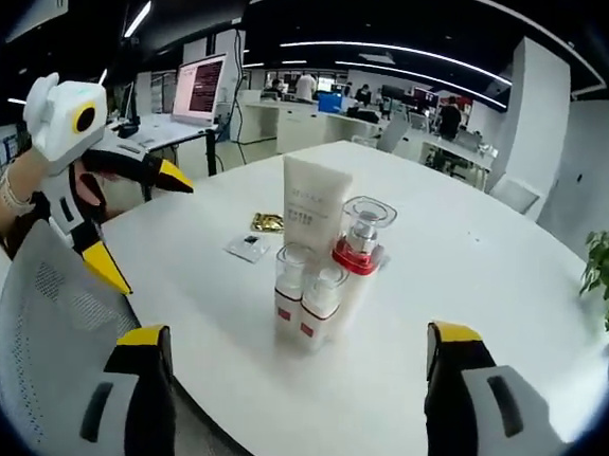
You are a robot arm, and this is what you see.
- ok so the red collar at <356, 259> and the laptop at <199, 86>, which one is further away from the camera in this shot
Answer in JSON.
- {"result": "laptop"}
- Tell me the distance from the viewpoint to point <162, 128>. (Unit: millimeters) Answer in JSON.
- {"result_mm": 606}
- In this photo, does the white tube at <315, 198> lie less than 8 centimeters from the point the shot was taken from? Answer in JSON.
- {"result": false}
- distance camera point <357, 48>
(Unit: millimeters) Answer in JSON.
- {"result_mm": 3915}
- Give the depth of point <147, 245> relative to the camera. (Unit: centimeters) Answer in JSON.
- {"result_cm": 33.4}
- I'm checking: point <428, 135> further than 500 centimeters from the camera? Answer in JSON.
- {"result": false}
